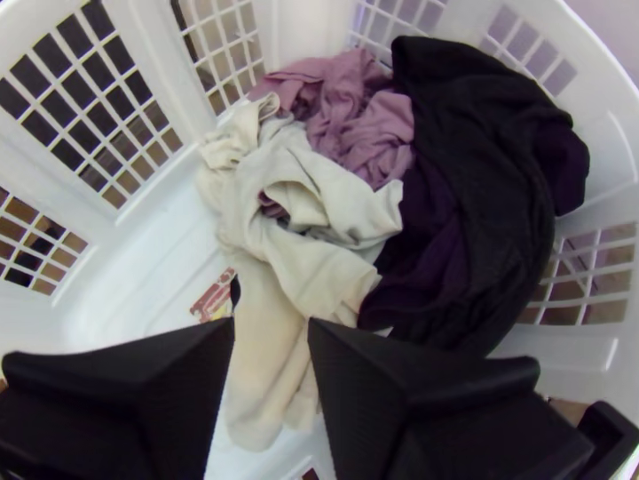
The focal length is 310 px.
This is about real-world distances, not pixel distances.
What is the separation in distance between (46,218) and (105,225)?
0.07 m

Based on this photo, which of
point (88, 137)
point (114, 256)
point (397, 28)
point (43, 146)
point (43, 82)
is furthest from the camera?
point (114, 256)

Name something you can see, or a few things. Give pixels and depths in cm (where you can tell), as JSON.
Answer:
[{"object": "crumpled mauve cloth", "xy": [362, 115]}, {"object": "bunched cream-white cloth", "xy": [291, 214], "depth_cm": 17.1}]

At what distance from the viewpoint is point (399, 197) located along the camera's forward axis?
183mm

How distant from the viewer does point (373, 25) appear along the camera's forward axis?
0.813 ft

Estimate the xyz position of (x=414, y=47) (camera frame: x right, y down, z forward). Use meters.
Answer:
(0.089, -0.163, 0.218)

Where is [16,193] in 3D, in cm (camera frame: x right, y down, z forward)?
(-23.1, -3.9, 14.7)

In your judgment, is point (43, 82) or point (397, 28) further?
point (397, 28)

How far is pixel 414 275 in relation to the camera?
149mm

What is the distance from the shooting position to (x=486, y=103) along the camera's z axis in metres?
0.20

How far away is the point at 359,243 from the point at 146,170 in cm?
22.8

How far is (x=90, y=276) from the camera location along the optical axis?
0.869ft

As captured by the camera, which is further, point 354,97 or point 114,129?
point 354,97

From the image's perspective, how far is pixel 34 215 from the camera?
176 mm

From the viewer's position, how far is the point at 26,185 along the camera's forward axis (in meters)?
0.15

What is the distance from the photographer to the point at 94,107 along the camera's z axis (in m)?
0.18

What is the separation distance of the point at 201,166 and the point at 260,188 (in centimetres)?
17.4

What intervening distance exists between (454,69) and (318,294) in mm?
212
